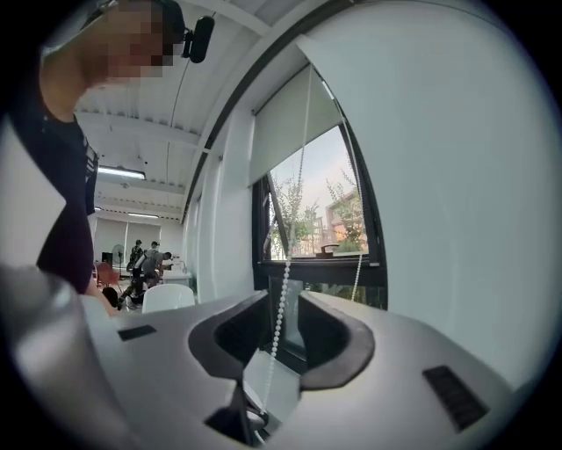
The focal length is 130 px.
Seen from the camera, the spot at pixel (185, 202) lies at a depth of 3207 mm.
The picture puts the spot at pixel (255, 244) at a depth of 880 mm.
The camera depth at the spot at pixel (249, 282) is 820 mm.
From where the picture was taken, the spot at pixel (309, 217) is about 817 mm away.
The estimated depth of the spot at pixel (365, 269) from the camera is 405 mm.
